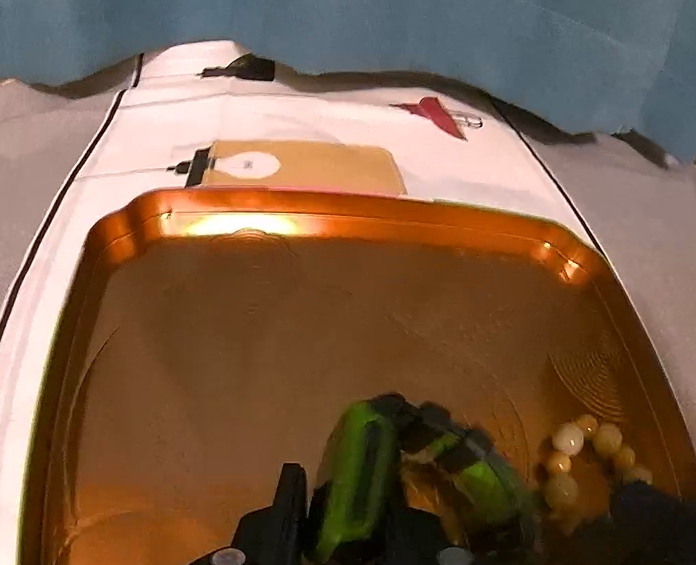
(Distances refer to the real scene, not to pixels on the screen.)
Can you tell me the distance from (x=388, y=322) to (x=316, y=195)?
0.228 feet

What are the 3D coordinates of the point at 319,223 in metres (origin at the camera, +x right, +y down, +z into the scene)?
(-0.013, -0.028, 0.199)

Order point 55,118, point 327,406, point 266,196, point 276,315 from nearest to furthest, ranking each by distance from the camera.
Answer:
point 327,406
point 276,315
point 266,196
point 55,118

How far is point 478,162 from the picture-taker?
275mm

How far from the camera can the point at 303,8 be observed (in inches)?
9.83

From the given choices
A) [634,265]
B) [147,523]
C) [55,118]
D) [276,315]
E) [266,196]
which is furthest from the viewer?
[55,118]

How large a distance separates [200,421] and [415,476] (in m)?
0.07

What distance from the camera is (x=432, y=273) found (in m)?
0.19

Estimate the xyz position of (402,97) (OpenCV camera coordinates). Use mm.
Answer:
(44, -156, 332)

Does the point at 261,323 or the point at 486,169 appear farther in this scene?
the point at 486,169

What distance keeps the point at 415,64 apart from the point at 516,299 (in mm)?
213

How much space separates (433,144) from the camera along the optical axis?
28.1 centimetres

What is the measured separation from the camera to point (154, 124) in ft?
0.85

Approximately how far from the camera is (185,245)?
18.5 cm

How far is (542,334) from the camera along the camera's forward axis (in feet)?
0.59

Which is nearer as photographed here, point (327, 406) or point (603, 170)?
point (327, 406)

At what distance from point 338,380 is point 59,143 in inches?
10.19

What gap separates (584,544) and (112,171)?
282 mm

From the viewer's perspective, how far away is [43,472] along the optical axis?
0.10 meters

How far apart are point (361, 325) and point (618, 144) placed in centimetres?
40.9

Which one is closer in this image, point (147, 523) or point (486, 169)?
point (147, 523)

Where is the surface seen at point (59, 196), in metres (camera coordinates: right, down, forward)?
(-0.162, -0.058, 0.202)

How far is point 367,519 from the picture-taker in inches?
3.25
